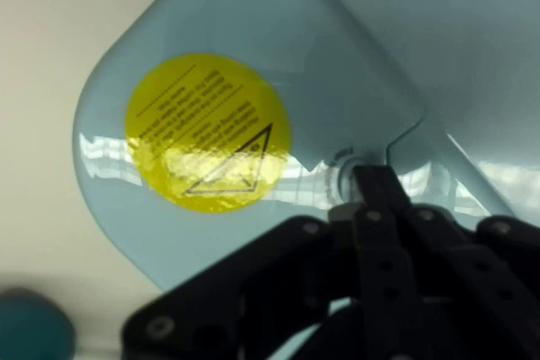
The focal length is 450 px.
I'd like the distance from the camera to the yellow sticker. [centimeters] Leave out the unit. 17
How broad is the yellow sticker (centimeters)? Leave out the unit. 6
